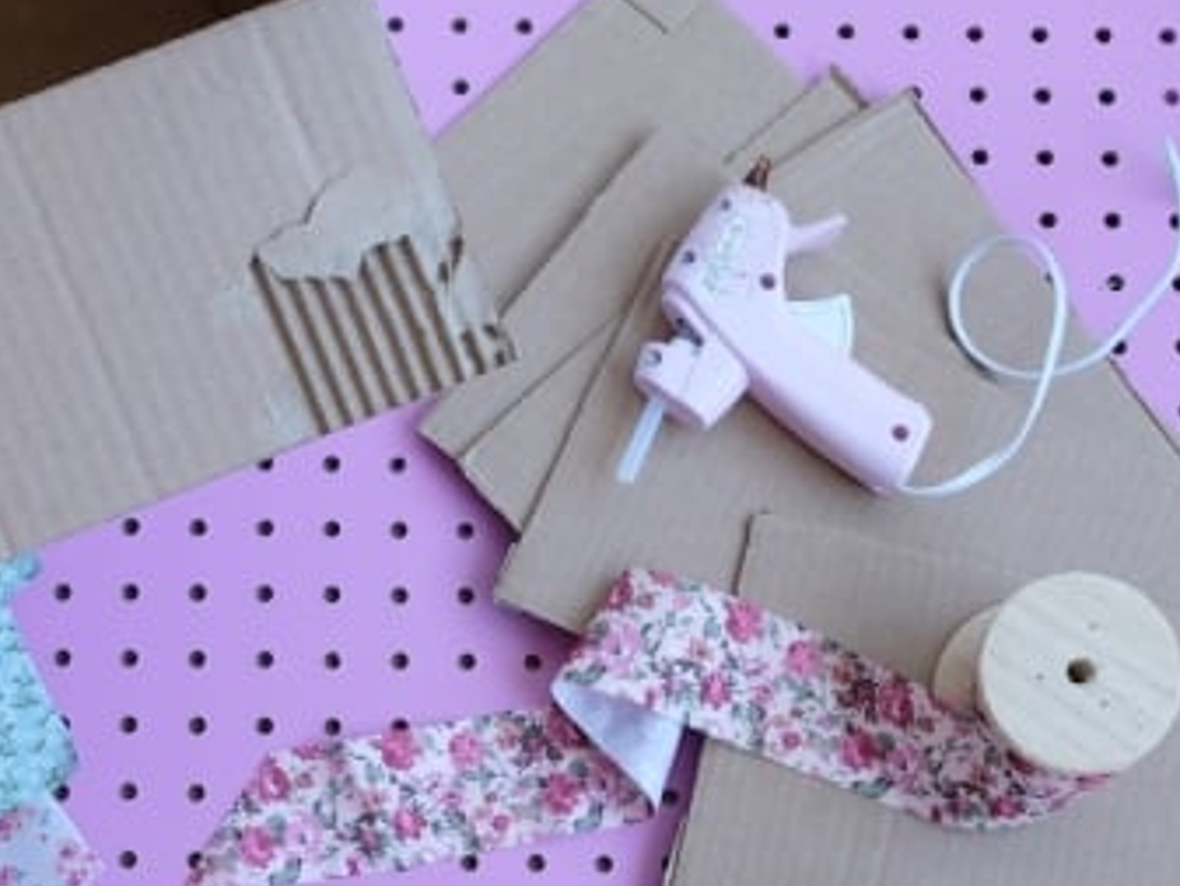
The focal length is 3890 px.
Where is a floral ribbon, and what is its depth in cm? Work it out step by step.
Position in the image: (621, 751)
Endpoints: (229, 807), (1090, 779)
Span in pixels = √((1090 - 229)² + (807 - 779)²) = 861 px
Physical span ≈ 28.4 cm
Depth = focal length · physical span / span in pixels = 3890 · 28.4 / 861 = 128.3 cm
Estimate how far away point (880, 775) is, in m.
1.277
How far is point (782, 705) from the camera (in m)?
1.279
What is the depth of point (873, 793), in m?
1.279
